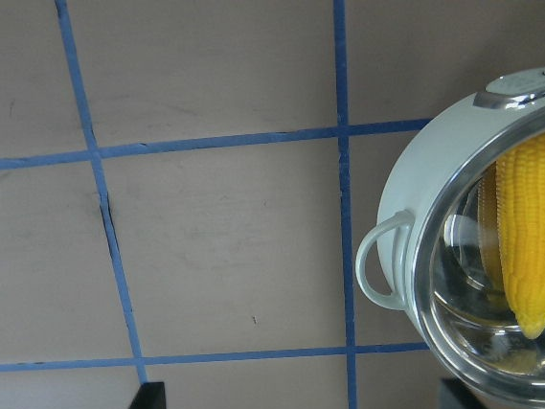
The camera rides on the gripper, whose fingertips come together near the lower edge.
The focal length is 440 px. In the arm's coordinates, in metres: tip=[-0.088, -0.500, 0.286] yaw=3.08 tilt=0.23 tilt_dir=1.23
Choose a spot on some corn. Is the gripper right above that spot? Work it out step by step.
Corn: pixel (532, 170)
Where the gripper would land: (294, 195)
Error right in the image: about 0.175 m
Error up in the image: about 0.043 m
Image right, in the arm's axes = (cos(yaw), sin(yaw)) = (cos(3.08), sin(3.08)) = (-0.998, 0.062)
Image up, in the arm's axes = (-sin(yaw), cos(yaw)) = (-0.062, -0.998)
Move = error right * image right + error up * image up = 0.175 * (-0.998, 0.062) + 0.043 * (-0.062, -0.998) = (-0.177, -0.032) m
New position = tip + move = (-0.088, -0.500) + (-0.177, -0.032) = (-0.265, -0.532) m
Distance to move = sqrt((-0.177)^2 + (-0.032)^2) = 0.180 m
Lined up (within 0.02 m)? 0.180 >= 0.02, so no
